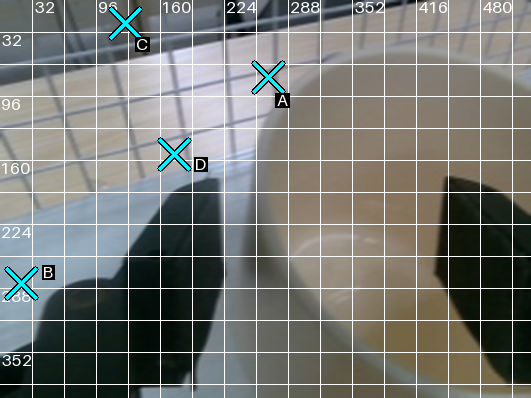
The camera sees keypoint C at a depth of 155.4 cm.
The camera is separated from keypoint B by 19.5 cm.
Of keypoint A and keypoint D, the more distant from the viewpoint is keypoint A.
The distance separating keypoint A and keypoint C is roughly 140.9 cm.
